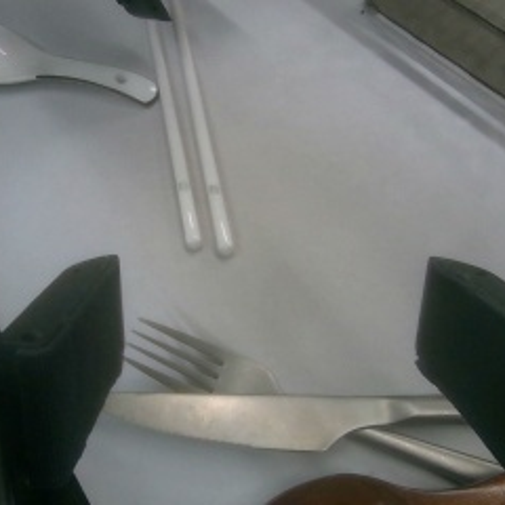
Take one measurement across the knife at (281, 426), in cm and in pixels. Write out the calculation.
Physical size ≈ 1.9 cm
Opposite edges: (281, 449), (282, 396)
Size in the image = √((282 - 281)² + (449 - 396)²) = 53 px
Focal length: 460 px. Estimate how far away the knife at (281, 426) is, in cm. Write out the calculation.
Depth = focal length · physical size / size in the image = 460 · 1.9 / 53 = 16.5 cm
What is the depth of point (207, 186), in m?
0.227
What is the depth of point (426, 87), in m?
0.243
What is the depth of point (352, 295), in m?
0.199
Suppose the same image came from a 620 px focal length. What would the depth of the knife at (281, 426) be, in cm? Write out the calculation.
Depth = focal length · physical size / size in the image = 620 · 1.9 / 53 = 22.2 cm
